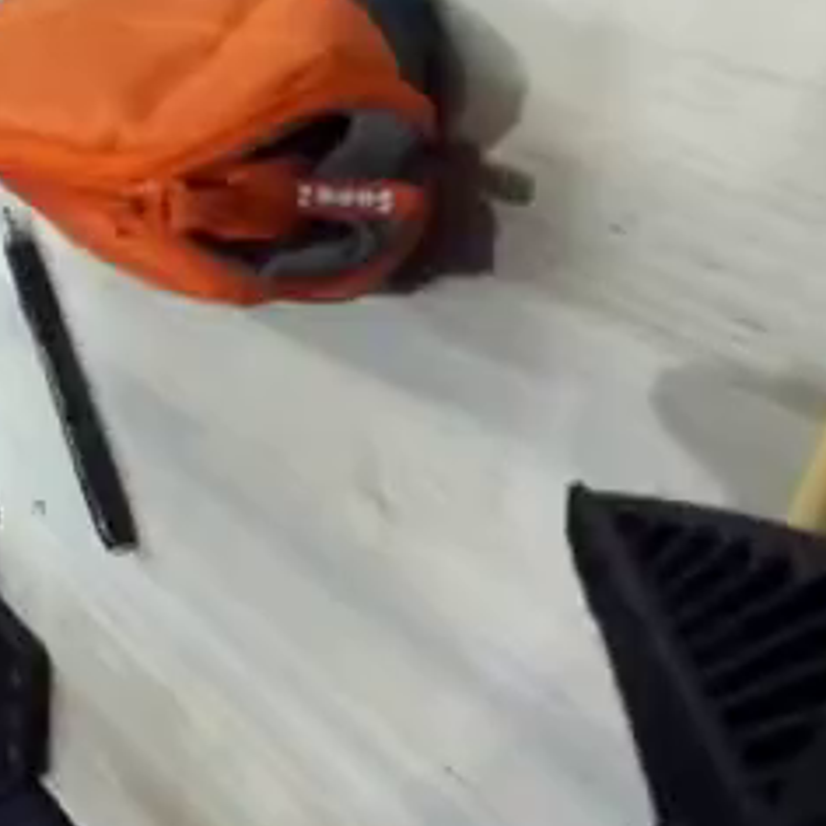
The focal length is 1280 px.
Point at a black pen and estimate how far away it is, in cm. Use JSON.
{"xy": [26, 260], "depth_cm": 49.9}
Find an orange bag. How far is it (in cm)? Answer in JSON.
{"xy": [190, 99], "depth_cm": 27.8}
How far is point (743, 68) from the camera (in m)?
0.248
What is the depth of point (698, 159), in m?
0.259
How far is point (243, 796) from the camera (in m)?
0.440
